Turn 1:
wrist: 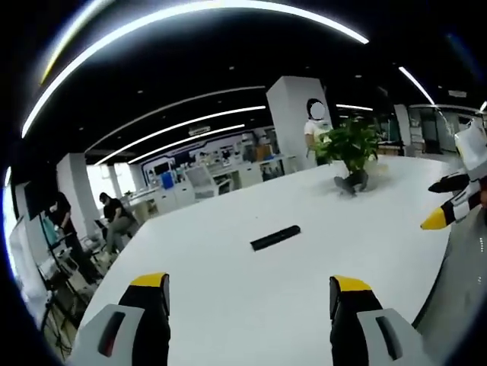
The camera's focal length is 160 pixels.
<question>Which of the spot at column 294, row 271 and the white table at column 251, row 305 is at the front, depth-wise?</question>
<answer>The white table at column 251, row 305.</answer>
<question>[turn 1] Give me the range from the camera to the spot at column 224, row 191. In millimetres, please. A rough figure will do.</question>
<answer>2307 mm, roughly.</answer>
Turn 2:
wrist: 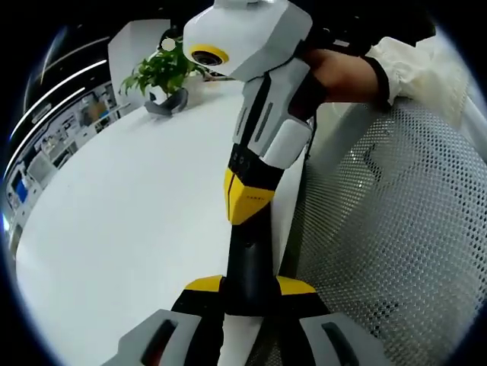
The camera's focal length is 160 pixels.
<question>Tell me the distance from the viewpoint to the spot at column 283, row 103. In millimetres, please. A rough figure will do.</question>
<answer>I'd estimate 79 mm.</answer>
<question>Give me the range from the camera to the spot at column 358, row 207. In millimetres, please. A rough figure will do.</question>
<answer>I'd say 122 mm.</answer>
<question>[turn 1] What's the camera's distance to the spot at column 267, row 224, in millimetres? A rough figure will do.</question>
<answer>Depth: 565 mm.</answer>
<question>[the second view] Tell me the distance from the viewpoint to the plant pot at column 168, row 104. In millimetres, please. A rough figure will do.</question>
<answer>Its depth is about 485 mm.</answer>
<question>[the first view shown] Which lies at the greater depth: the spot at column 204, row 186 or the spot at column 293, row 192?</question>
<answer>I think the spot at column 204, row 186.</answer>
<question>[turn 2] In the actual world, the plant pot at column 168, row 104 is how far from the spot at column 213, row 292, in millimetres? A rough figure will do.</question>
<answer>Looks like 649 mm.</answer>
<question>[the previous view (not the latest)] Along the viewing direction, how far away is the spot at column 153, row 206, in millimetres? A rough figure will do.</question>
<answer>Close to 2738 mm.</answer>
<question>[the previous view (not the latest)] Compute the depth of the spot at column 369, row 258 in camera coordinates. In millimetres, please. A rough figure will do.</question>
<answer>261 mm from the camera.</answer>
